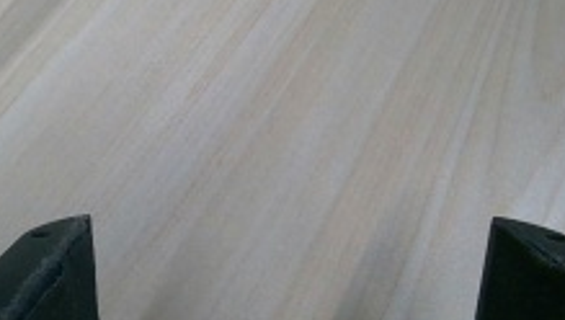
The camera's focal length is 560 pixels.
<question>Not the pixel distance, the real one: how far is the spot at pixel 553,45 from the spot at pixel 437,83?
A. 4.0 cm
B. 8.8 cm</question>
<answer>A</answer>
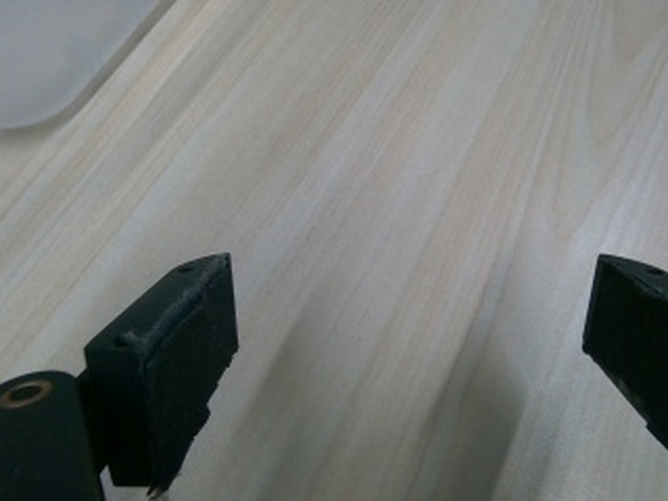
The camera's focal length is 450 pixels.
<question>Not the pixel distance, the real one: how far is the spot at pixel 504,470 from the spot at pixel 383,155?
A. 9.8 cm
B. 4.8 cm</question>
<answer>A</answer>
